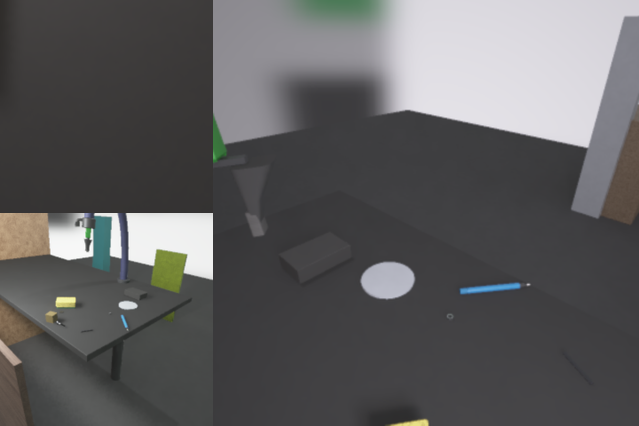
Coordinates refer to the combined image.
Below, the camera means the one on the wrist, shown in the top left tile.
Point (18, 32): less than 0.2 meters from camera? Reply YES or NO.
NO
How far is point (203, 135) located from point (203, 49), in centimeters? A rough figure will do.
About 7 centimeters.
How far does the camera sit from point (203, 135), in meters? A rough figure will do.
It's 0.36 meters away.
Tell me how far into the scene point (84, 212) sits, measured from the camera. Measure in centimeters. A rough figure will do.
37 centimeters.
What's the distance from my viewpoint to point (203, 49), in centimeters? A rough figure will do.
Maybe 35 centimeters.
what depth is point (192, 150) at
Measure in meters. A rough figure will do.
Close to 0.36 meters.
